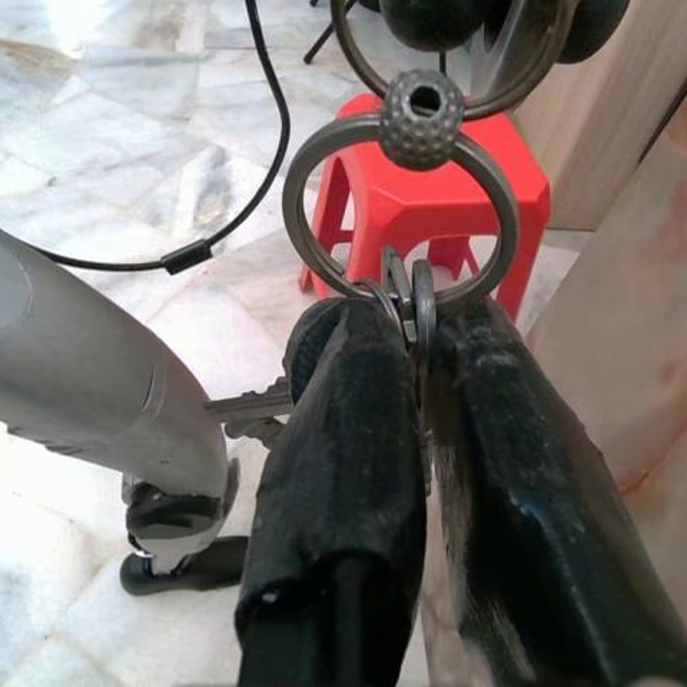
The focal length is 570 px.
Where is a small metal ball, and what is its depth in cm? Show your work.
Position in the image: (421, 120)
Opposite edges: (409, 169), (430, 70)
Size in the image = √((430 - 409)² + (169 - 70)²) = 101 px
True size ≈ 1.2 cm
Distance = focal length · true size / size in the image = 570 · 1.2 / 101 = 6.8 cm
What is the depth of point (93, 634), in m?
0.69
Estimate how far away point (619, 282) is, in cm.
29.9
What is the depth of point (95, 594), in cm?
72.2
